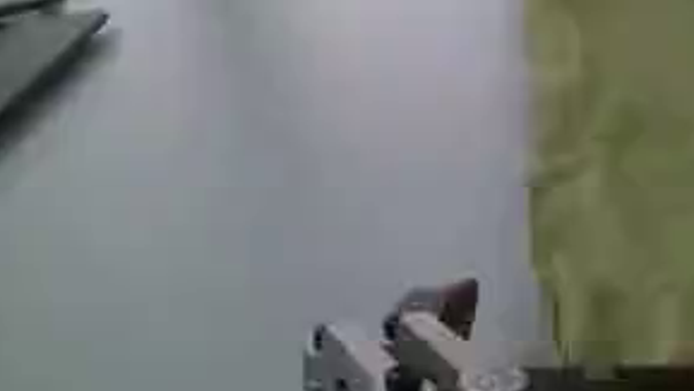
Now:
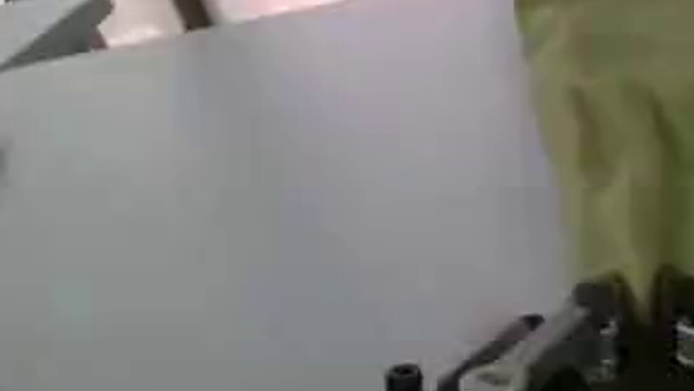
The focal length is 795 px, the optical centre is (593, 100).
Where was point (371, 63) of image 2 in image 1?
[411, 0]
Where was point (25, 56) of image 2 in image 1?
out of view
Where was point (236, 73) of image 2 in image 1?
out of view
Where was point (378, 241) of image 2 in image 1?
[420, 106]
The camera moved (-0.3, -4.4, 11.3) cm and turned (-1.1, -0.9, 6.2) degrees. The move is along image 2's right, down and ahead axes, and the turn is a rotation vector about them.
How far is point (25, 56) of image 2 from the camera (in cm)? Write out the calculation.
Match in image 1: out of view, so can't triangulate
Depth: about 56.2 cm
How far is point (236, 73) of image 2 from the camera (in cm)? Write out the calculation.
Match in image 1: out of view, so can't triangulate
Depth: about 44.5 cm
